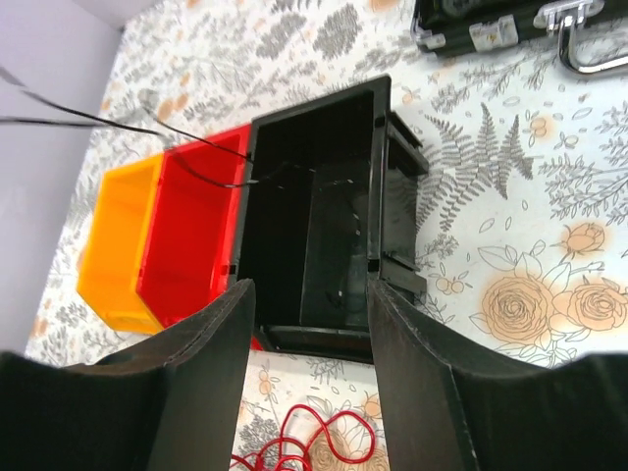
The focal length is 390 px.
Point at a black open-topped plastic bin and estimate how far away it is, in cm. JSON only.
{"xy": [328, 226], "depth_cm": 33.2}
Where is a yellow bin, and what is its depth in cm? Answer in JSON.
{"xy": [114, 250], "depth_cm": 44.2}
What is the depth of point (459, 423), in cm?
5.5
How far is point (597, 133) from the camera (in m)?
0.23
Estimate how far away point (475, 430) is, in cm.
5.6
